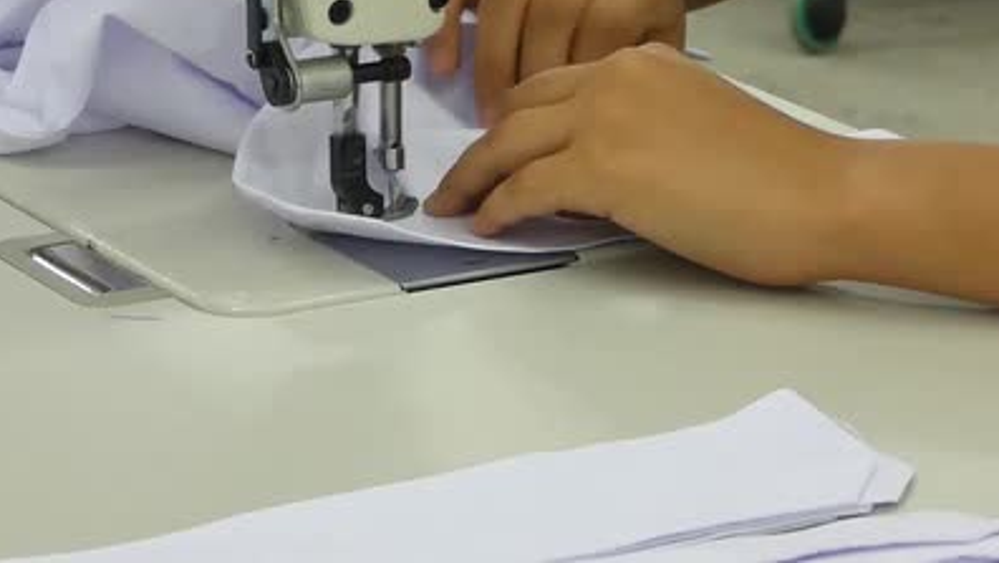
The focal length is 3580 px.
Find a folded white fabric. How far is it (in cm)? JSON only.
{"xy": [435, 152], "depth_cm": 126.8}
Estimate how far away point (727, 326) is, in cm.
115.0
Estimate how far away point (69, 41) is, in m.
1.30
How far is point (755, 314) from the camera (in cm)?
116.0
